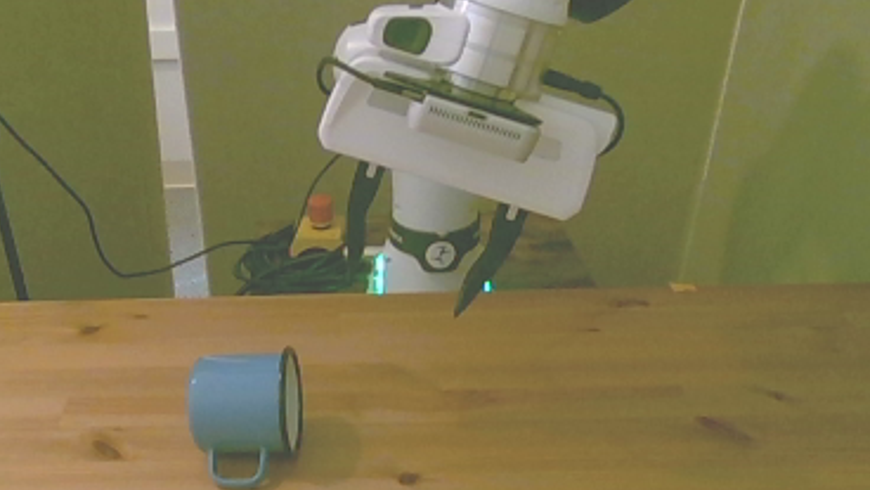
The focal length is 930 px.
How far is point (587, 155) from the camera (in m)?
0.654
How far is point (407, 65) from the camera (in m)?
0.636
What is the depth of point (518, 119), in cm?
65.1
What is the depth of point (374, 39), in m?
0.628
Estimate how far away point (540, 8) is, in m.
0.600
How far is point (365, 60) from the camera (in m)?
0.641
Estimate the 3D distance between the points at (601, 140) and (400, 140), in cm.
14.2
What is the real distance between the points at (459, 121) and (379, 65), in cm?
7.0
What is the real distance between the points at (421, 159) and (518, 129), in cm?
7.0
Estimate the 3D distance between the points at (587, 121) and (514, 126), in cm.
4.9
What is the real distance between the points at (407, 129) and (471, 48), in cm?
7.4
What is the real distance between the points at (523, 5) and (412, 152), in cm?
12.3
